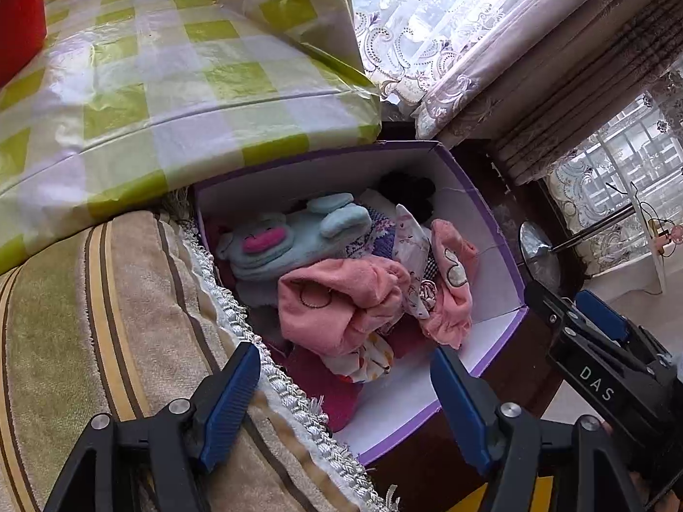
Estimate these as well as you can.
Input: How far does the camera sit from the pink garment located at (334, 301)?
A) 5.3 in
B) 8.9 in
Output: B
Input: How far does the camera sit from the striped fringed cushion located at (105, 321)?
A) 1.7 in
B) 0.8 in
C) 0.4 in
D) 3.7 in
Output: D
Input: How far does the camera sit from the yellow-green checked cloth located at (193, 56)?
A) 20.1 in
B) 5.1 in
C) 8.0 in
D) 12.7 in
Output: C
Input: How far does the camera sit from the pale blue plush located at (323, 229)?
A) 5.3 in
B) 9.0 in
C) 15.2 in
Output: B
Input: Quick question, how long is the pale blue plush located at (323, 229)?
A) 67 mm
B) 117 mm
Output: B
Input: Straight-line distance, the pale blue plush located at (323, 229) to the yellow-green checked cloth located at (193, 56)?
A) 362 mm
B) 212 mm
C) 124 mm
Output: B
